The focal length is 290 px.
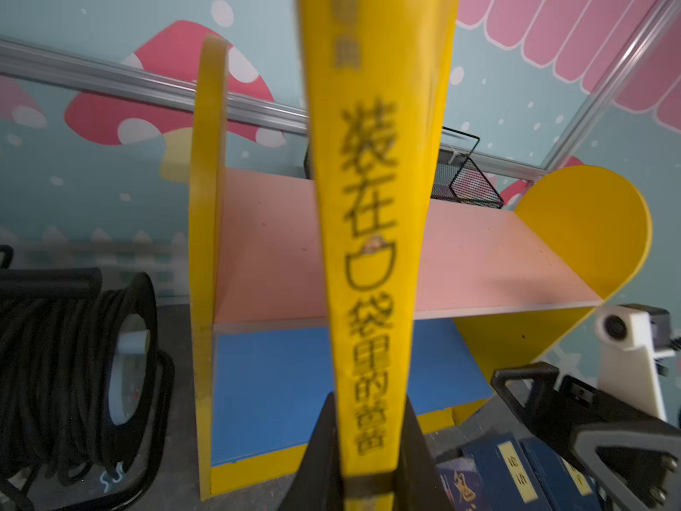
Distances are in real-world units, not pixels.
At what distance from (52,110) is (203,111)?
444mm

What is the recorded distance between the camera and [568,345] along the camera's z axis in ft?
2.27

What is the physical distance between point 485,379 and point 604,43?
72.4 cm

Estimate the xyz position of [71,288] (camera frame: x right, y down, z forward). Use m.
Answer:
(-0.251, 0.029, 0.293)

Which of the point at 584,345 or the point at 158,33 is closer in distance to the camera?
the point at 158,33

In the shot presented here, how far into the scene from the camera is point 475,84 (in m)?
0.56

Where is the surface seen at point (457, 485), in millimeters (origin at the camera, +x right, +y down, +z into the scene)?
(226, 412, 538)

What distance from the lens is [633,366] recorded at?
22.5 cm

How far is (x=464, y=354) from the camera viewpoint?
0.58 metres

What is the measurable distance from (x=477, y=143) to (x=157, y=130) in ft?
1.98

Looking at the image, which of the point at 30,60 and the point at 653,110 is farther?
the point at 653,110

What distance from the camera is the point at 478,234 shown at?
40.2 centimetres

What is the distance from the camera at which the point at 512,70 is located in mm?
559

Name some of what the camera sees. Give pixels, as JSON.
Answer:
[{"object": "black cable reel", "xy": [64, 367]}]

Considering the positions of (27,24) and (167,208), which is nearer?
(27,24)

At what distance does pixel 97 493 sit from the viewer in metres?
0.43

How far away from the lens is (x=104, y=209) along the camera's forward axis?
0.53m

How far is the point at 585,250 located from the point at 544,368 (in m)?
0.23
